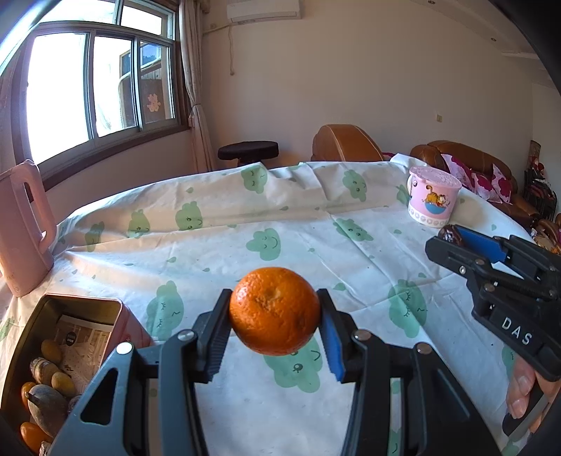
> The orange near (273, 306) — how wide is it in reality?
42 mm.
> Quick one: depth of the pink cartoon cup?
262 mm.
